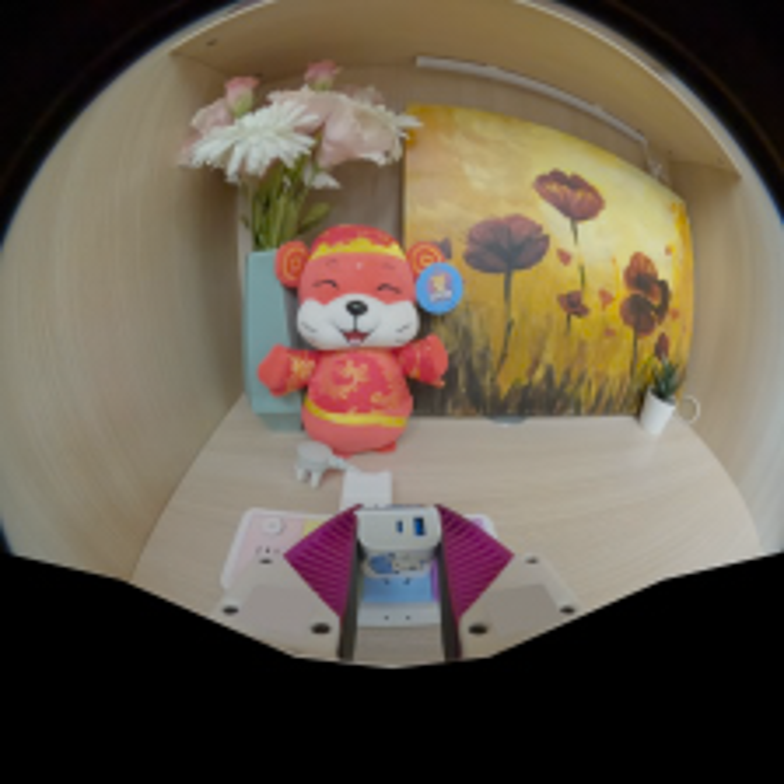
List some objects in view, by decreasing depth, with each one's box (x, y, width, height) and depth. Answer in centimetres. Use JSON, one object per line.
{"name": "yellow flower painting", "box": [402, 105, 291, 311], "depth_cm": 29.9}
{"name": "teal vase", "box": [242, 248, 59, 182], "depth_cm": 27.1}
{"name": "white plug", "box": [294, 441, 63, 45], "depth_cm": 25.8}
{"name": "white power adapter", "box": [294, 441, 98, 70], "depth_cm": 25.8}
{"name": "red plush toy", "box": [259, 224, 189, 231], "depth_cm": 24.6}
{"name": "pink power strip", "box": [220, 508, 277, 80], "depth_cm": 18.3}

